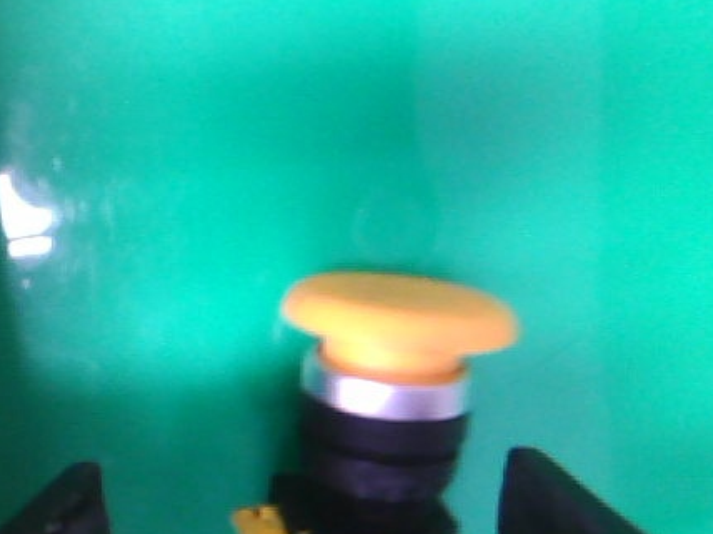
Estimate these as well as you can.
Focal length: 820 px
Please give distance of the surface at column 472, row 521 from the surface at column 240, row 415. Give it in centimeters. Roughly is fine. Close to 5 cm.
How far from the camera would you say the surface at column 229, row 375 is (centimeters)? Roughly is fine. The depth is 14 cm.
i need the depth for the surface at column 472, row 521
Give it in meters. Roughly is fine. Maybe 0.16 m.
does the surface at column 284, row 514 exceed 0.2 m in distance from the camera No.
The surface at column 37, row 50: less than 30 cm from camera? Yes.
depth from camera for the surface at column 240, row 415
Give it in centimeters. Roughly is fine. Roughly 14 cm.
